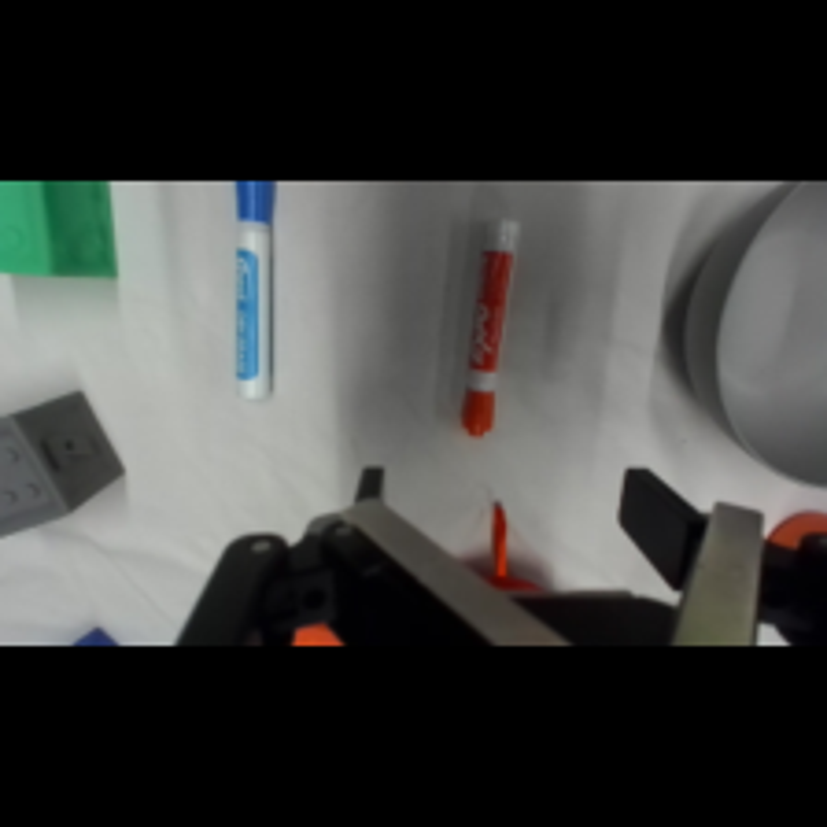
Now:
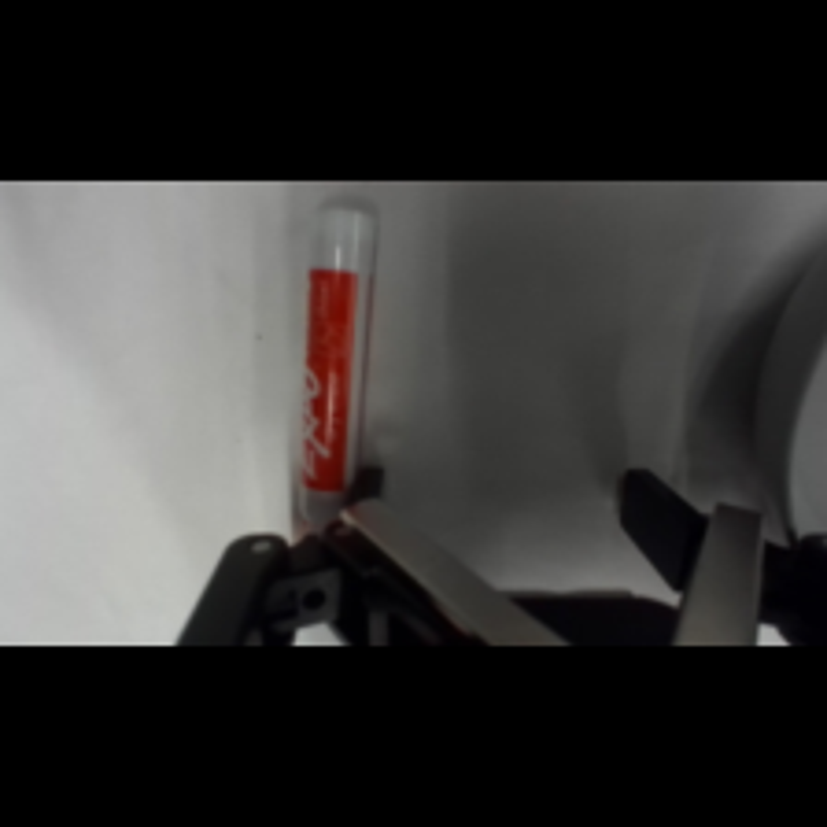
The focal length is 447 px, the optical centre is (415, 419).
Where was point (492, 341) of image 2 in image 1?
[574, 290]
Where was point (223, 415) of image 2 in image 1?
[425, 332]
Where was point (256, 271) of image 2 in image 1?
[449, 251]
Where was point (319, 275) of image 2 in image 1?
[492, 253]
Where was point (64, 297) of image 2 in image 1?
[346, 266]
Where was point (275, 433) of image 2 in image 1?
[452, 343]
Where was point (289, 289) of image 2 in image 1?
[466, 261]
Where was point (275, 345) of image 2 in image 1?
[456, 292]
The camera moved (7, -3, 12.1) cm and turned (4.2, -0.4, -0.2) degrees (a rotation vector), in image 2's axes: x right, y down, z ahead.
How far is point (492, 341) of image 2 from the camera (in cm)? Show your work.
In image 1: (574, 290)
Lens distortion: small
With the camera's turn undone = (574, 290) rotated by (-4.2, 0.4, 0.2) degrees = (575, 325)
Shift in x = 575 − 492 = 83 px
Pixels from centre = 575 − 415 = 160 px
Depth = (focal length × move right − pixels from centre × move ahead) ÷ shift = (447 × 7 − 160 × 12.1) ÷ 83 = (3129 − 1936) ÷ 83 = 1193 ÷ 83 = 14.4 cm
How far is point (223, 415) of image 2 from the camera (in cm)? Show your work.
In image 1: (425, 332)
Lens distortion: small
With the camera's turn undone = (425, 332) rotated by (-4.2, 0.4, 0.2) degrees = (428, 366)
Shift in x = 428 − 223 = 205 px
Pixels from centre = 428 − 415 = 13 px
Depth = (focal length × move right − pixels from centre × move ahead) ÷ shift = (447 × 7 − 13 × 12.1) ÷ 205 = (3129 − 157.3) ÷ 205 = 2971.7 ÷ 205 = 14.5 cm
